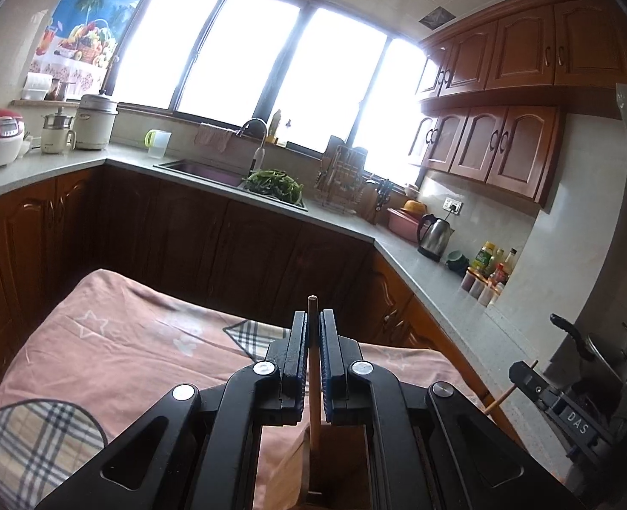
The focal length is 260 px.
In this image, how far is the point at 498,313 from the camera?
2.572 feet

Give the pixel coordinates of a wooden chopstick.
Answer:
[312, 379]

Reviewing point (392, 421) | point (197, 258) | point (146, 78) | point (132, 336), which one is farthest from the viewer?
point (146, 78)

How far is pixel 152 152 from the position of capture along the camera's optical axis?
1247 millimetres

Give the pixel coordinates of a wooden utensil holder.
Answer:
(293,473)

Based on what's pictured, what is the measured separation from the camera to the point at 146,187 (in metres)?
1.02

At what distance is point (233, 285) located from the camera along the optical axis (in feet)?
4.21

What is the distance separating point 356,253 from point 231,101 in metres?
1.38

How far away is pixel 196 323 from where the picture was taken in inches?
15.77

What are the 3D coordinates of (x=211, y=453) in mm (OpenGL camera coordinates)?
(-23, -45, -44)

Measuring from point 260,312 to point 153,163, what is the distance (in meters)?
0.98

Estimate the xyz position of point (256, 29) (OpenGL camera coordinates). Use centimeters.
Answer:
(-41.2, 165.6, -137.2)

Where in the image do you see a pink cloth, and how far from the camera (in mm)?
[123,346], 284 mm

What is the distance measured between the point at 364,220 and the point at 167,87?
174.2 cm

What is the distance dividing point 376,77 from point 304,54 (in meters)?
0.56

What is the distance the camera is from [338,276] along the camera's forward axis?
52.06 inches

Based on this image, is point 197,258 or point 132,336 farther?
point 197,258

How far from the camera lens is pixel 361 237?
1255 millimetres

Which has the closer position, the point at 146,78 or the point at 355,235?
the point at 355,235

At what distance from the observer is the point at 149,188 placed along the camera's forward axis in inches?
40.41

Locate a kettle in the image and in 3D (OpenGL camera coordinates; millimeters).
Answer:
[433, 235], at (666, 106, -1346)
